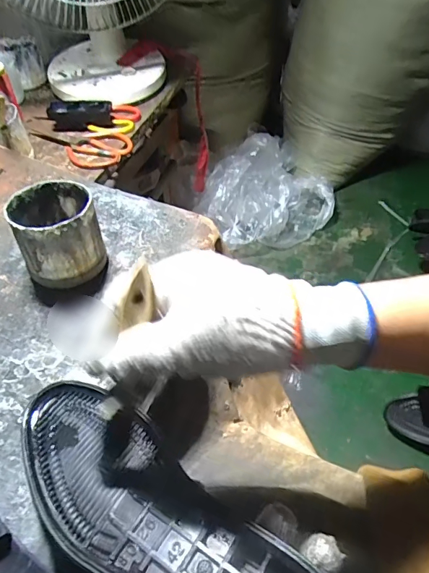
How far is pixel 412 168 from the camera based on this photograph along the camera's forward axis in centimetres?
157.1

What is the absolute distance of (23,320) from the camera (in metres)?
0.458

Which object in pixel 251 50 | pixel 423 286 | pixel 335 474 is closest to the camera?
pixel 423 286

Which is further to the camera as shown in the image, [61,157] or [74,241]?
[61,157]

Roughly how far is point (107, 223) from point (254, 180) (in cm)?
86.9

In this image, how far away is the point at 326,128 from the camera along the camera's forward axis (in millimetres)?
1395

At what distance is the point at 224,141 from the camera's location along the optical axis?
1519mm

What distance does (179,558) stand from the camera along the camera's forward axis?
26.9 centimetres

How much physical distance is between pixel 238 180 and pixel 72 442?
1035 millimetres

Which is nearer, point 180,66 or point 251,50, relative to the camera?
point 180,66

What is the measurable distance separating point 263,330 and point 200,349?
0.038 meters

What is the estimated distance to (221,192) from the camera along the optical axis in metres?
1.279

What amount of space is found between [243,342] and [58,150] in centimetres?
66.6

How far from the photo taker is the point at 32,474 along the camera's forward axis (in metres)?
0.335

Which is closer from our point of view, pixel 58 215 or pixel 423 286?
pixel 423 286

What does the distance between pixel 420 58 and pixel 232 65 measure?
79.7 centimetres

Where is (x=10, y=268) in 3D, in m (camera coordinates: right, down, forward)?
(-0.242, -0.022, 0.513)

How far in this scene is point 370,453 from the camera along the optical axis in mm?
868

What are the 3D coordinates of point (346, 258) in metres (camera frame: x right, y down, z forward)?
(0.402, -0.085, 1.318)

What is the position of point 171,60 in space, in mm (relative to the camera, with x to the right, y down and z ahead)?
(-109, -573, 1097)

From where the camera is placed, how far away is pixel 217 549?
0.883ft

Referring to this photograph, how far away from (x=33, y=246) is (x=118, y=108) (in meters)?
0.520

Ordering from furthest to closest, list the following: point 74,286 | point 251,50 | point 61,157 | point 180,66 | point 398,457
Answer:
point 251,50, point 180,66, point 398,457, point 61,157, point 74,286
